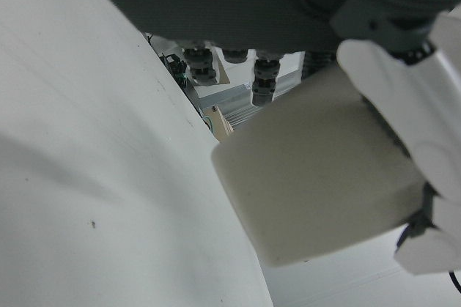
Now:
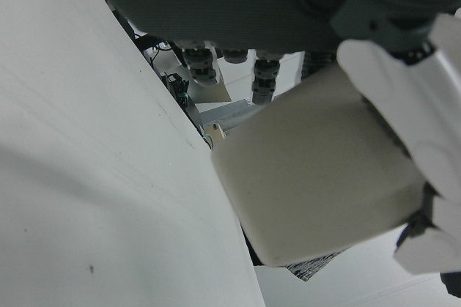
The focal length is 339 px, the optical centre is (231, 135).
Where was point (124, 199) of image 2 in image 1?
[125, 165]
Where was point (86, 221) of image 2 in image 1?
[87, 180]
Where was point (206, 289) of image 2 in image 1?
[208, 259]
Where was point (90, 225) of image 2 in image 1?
[92, 184]
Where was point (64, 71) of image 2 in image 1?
[62, 36]
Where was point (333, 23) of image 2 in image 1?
on the gripper
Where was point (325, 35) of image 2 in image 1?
on the gripper
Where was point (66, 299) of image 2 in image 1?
[69, 248]
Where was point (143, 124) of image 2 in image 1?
[142, 97]
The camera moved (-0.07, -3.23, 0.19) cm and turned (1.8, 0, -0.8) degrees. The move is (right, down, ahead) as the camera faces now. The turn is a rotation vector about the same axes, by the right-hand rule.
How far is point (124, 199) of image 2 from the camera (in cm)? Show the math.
Match in image 1: (125, 165)
Lens distortion: small
Without the rotation = (125, 165) rotated by (-1.8, 0, 0.8) degrees = (124, 174)
Disparity in y = 174 - 199 = -25 px
Pixels from centre = 174 - 135 = 39 px
Depth = (focal length * move down - pixels from centre * move ahead) / disparity = (339 * (-3.23) - 39 * 0.19) / (-25) = (-1094.97 - 7.41) / (-25) = -1102.38 / (-25) = 44.1 cm
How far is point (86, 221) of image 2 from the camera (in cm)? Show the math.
Match in image 1: (87, 180)
Lens distortion: small
Without the rotation = (87, 180) rotated by (-1.8, 0, 0.8) degrees = (86, 189)
Disparity in y = 189 - 221 = -32 px
Pixels from centre = 189 - 135 = 54 px
Depth = (focal length * move down - pixels from centre * move ahead) / disparity = (339 * (-3.23) - 54 * 0.19) / (-32) = (-1094.97 - 10.26) / (-32) = -1105.23 / (-32) = 34.5 cm
